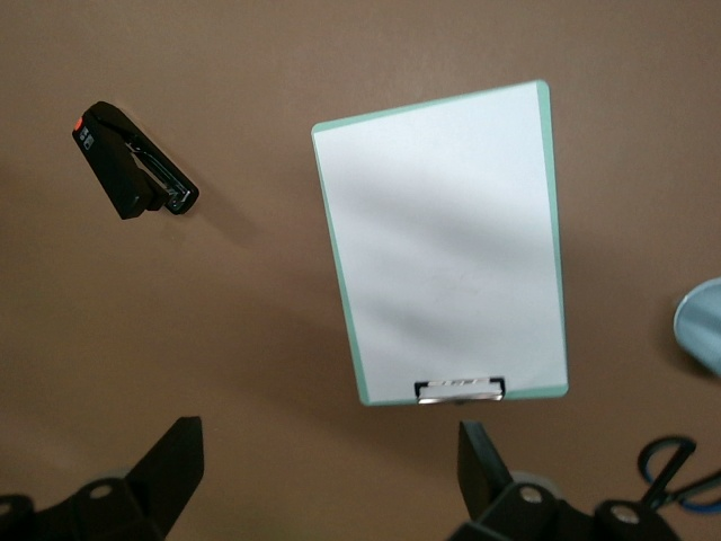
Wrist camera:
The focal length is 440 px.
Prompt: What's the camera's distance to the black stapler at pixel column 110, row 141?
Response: About 41.9 cm from the camera.

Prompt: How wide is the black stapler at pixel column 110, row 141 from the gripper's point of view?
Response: The black stapler at pixel column 110, row 141: about 11.3 cm.

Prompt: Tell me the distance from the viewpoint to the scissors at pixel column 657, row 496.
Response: Maybe 45.2 cm.

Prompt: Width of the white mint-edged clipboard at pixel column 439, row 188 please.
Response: 22.1 cm

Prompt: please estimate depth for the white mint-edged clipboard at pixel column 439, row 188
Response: Roughly 42.2 cm.

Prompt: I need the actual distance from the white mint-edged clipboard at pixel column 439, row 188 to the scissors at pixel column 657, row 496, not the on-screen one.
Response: 39.3 cm or so.

